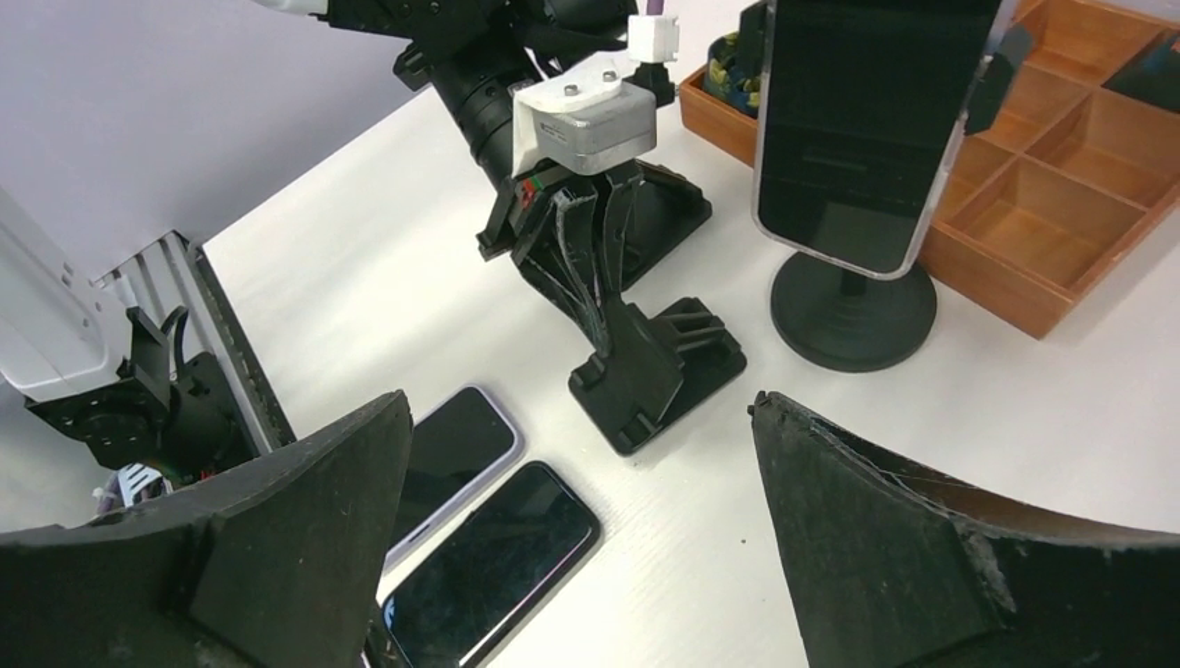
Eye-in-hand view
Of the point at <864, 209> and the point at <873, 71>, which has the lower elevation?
The point at <864, 209>
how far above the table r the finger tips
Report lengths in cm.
27cm
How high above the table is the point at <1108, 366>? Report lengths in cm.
0cm
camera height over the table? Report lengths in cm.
40cm
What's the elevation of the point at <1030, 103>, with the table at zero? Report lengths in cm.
2cm
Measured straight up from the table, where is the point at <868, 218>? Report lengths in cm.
19cm
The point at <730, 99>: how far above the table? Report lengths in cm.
5cm
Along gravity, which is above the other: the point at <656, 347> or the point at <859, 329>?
The point at <656, 347>
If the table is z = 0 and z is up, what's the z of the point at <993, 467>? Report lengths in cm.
0cm
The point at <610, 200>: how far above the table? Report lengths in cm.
18cm
